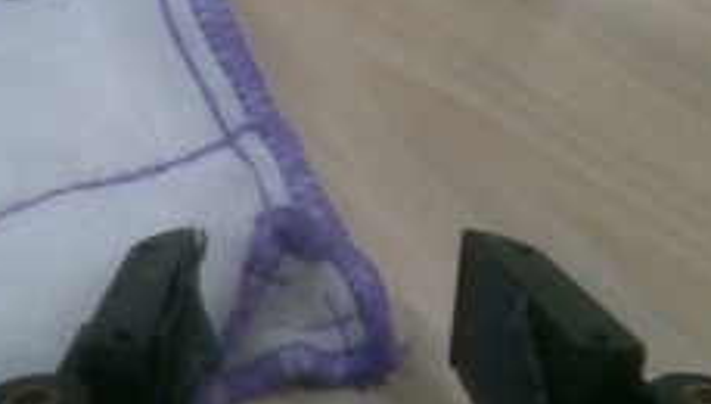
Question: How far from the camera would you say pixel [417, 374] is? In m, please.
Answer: Its depth is about 0.123 metres.

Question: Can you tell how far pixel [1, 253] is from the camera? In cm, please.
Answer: Estimated at 9.7 centimetres.

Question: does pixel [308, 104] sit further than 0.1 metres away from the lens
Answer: yes

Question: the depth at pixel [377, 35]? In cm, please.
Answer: 14.9 centimetres.

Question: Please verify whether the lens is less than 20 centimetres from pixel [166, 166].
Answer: yes

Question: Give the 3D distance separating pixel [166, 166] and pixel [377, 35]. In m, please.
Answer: I get 0.061 metres.

